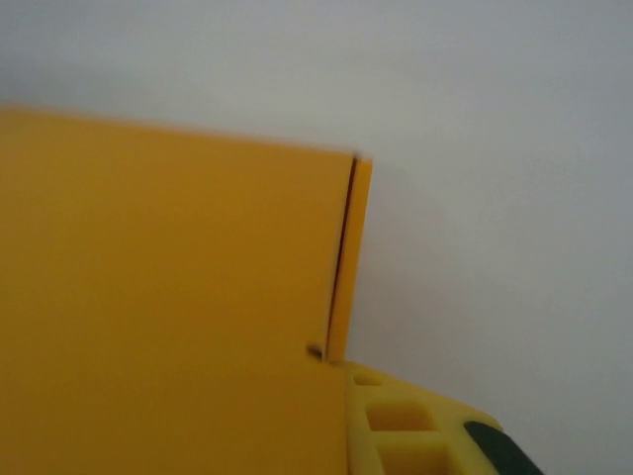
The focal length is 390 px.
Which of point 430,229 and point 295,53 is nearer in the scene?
point 430,229

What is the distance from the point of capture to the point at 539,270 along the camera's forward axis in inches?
6.57

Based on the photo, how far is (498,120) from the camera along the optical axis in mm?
216

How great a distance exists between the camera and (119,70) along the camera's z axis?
23.0 cm

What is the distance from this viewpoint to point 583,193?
190 mm

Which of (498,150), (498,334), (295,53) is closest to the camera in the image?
(498,334)

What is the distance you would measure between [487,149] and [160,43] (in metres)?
0.210

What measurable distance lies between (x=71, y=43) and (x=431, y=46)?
0.231 meters

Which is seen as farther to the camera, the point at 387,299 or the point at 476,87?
the point at 476,87

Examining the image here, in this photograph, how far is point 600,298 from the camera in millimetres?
161

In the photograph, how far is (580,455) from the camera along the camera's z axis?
0.426ft

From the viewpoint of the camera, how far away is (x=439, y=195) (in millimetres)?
187

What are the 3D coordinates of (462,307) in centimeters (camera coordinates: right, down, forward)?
(5.9, 2.9, 15.7)

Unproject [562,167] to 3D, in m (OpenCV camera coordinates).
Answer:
(0.126, -0.036, 0.198)

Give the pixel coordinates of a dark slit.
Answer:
(339, 247)

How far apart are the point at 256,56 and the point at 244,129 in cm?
6.4

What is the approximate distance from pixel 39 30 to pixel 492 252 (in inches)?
12.00

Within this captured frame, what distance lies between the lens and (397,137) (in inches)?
8.14
